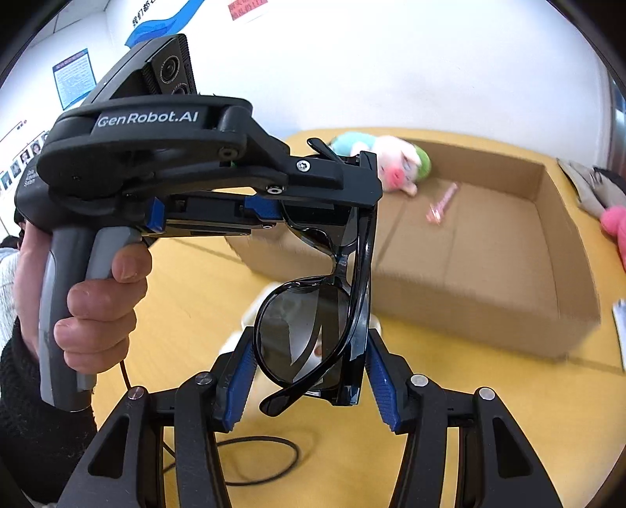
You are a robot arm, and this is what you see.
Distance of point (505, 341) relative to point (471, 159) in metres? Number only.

0.339

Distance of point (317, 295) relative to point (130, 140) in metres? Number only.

0.098

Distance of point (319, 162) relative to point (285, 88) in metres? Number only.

1.069

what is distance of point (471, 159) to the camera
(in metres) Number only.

0.332

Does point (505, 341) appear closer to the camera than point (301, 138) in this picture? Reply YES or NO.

YES

